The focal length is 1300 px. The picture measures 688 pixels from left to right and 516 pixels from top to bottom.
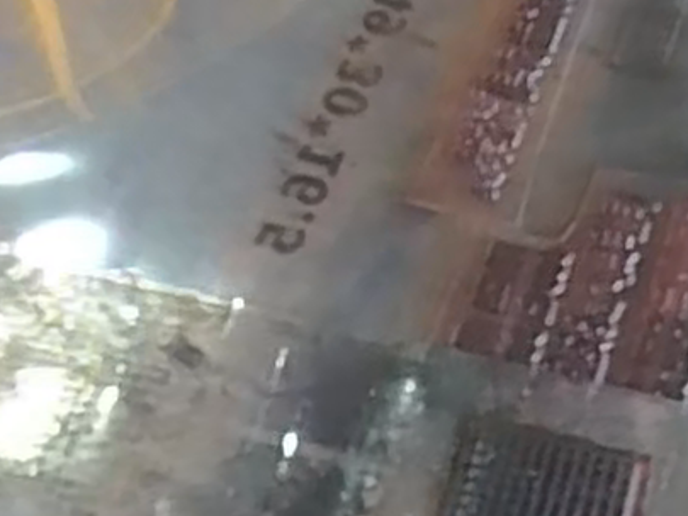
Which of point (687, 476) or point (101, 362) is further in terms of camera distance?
point (101, 362)

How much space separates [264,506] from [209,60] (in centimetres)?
27.9

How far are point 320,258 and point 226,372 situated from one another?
5.8cm

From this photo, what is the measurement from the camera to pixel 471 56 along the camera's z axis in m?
0.533

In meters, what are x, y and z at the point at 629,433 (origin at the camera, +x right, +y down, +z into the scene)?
(0.095, 0.059, 0.428)

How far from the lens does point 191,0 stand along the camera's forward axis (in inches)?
25.74

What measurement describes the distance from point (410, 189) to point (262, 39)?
0.582 feet

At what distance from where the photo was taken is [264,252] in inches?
19.76

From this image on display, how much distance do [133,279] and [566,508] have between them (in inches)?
7.21

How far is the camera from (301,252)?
499 millimetres

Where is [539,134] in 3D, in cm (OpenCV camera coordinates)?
(7.7, -4.9, 50.8)

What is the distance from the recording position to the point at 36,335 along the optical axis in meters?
0.489

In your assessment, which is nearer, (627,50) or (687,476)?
(687,476)

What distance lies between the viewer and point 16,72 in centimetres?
65.1

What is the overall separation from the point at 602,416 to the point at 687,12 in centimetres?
19.3

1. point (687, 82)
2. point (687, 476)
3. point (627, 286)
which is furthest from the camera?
point (687, 82)

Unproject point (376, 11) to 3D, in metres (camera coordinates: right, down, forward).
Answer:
(0.014, -0.106, 0.554)

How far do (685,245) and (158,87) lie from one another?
0.298 meters

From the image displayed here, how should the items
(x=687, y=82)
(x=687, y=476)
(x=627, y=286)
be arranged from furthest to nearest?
(x=687, y=82), (x=627, y=286), (x=687, y=476)

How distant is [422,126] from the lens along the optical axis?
20.43 inches

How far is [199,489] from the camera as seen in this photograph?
44.9 cm

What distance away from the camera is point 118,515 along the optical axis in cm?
44.8

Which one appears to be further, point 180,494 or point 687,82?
point 687,82
